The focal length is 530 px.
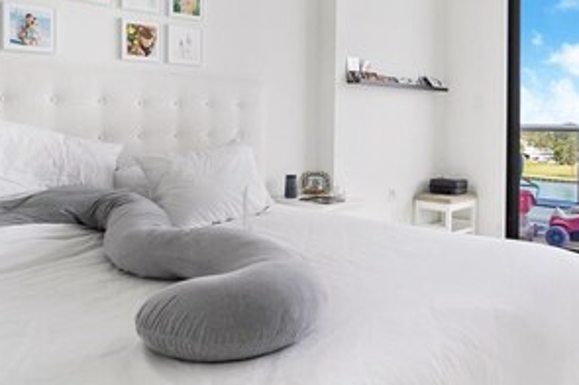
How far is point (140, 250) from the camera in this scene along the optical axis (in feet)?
5.29

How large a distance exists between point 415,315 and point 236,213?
133 centimetres

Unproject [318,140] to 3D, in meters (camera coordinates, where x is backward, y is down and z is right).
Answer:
(-3.72, -0.38, 0.22)

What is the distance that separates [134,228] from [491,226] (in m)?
3.36

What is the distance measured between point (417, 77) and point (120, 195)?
9.51ft

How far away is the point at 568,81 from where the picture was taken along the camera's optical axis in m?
4.19

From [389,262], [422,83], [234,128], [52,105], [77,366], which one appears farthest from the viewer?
[422,83]

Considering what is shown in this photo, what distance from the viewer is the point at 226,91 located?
3122 millimetres

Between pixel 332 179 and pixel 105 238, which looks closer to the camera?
pixel 105 238

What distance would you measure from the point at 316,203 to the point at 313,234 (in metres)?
1.17

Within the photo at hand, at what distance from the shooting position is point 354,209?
3.50 meters

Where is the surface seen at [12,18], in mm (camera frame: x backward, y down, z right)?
(-2421, -767, -1175)

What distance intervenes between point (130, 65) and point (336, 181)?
4.97 feet

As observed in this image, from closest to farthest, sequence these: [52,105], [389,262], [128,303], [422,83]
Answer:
[128,303], [389,262], [52,105], [422,83]

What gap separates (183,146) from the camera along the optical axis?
299 centimetres

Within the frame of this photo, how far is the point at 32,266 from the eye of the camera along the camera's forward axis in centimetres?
178

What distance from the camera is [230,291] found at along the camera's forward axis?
3.54 ft

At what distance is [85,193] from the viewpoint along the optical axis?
2118 mm

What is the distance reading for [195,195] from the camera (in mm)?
2316

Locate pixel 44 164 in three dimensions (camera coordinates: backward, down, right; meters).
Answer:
(-2.28, -0.13, -0.95)

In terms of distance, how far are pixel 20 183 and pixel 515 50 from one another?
3601mm

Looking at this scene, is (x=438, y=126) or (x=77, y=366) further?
(x=438, y=126)

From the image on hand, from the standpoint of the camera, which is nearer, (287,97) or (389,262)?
(389,262)
